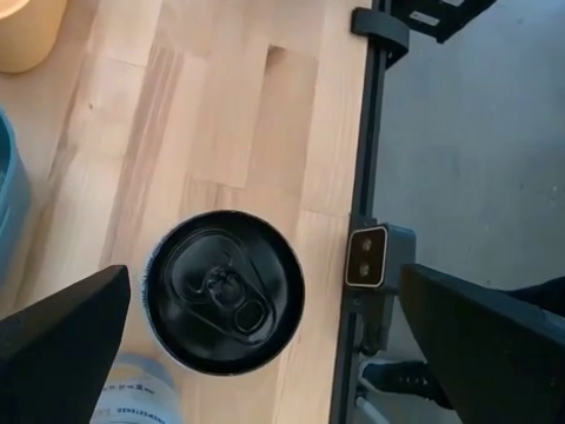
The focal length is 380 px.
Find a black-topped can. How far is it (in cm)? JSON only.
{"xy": [224, 278], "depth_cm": 12.9}
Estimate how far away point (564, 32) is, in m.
1.556
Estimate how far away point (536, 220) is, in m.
1.361
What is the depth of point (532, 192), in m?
1.378
